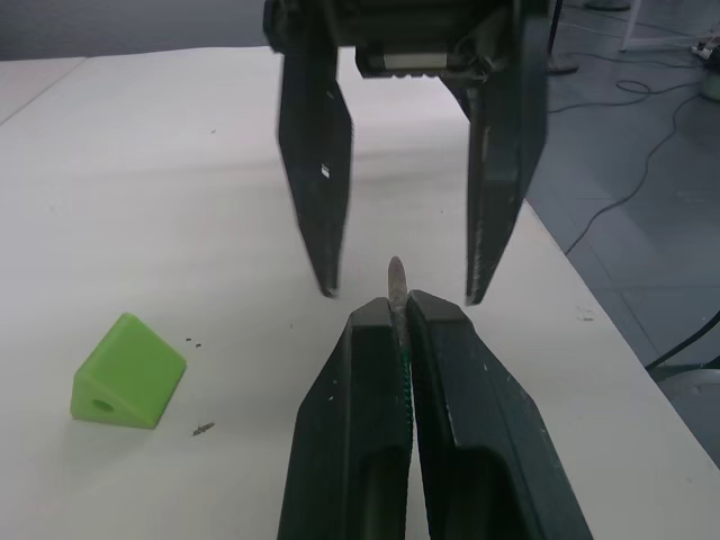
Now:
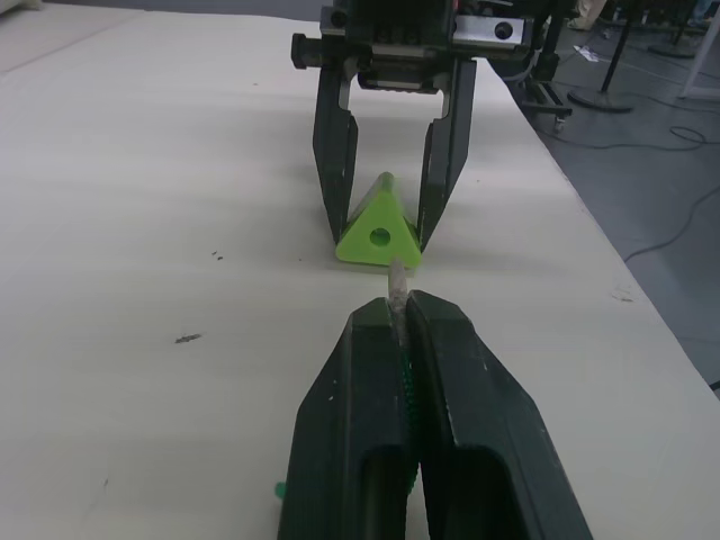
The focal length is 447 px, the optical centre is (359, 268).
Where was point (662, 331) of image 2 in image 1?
[621, 346]
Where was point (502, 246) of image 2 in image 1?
hidden
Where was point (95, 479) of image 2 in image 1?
out of view
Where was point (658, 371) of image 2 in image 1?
[621, 388]
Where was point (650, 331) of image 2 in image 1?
[611, 347]
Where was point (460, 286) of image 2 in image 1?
hidden
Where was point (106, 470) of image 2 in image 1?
out of view
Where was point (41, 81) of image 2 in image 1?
out of view
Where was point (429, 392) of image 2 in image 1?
on the gripper
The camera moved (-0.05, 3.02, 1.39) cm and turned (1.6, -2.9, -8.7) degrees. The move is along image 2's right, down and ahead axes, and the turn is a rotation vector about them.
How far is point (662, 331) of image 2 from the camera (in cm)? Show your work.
Match in image 1: (621, 346)
Lens distortion: small
With the camera's turn undone = (621, 346) rotated by (-1.6, 2.9, 8.7) degrees = (638, 404)
Shift in y = 404 − 331 = 73 px
Pixels from centre = 404 − 268 = 136 px
Depth = (focal length × move down − pixels from centre × move ahead) ÷ shift = (447 × 3.02 − 136 × 1.39) ÷ 73 = (1349.94 − 189.04) ÷ 73 = 1160.9 ÷ 73 = 15.9 cm
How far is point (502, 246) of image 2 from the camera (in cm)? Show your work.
Match in image 1: hidden, so can't triangulate
Depth ≈ 19.1 cm
